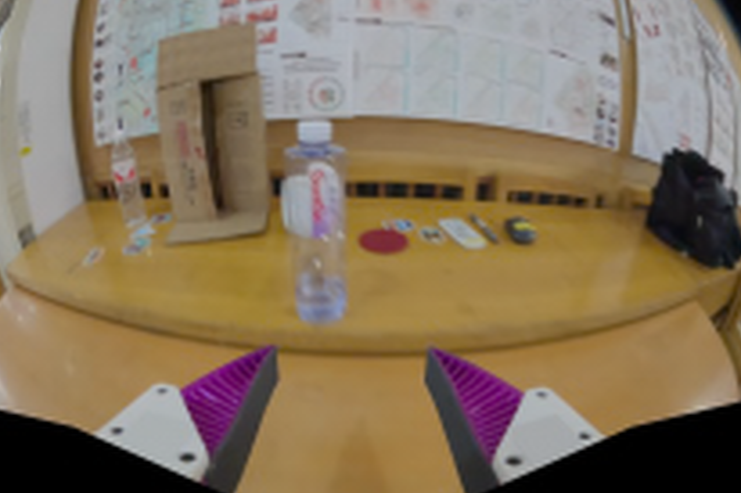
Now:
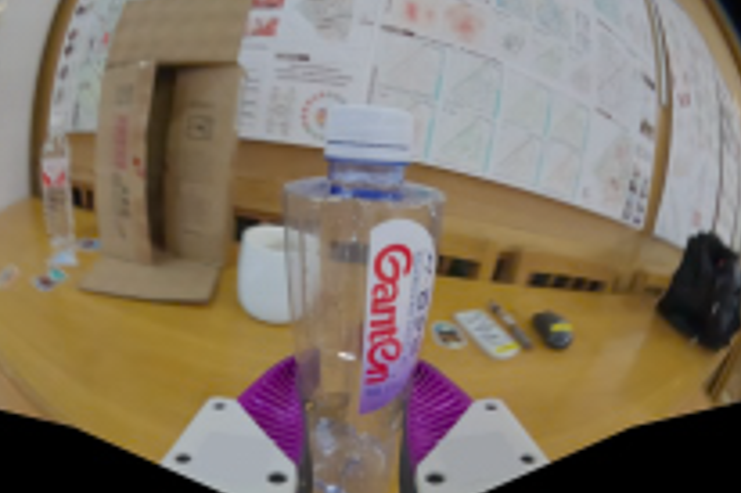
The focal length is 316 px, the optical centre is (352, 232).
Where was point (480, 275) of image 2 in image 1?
[465, 196]
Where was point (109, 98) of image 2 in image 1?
[166, 111]
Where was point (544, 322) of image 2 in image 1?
[512, 224]
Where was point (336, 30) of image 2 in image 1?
[321, 30]
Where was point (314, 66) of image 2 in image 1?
[311, 60]
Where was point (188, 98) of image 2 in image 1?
[225, 101]
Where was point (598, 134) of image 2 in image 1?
[555, 72]
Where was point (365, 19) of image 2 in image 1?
[341, 17]
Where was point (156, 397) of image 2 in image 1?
[238, 286]
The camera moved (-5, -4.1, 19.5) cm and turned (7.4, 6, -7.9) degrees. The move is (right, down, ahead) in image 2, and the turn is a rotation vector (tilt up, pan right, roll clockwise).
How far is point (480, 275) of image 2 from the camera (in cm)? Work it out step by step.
Same point in image 1: (465, 196)
Lens distortion: too large to triangulate
Estimated depth ≈ 59.5 cm
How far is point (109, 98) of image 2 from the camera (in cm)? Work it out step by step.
Same point in image 1: (166, 111)
Lens distortion: too large to triangulate
Estimated depth ≈ 30.4 cm
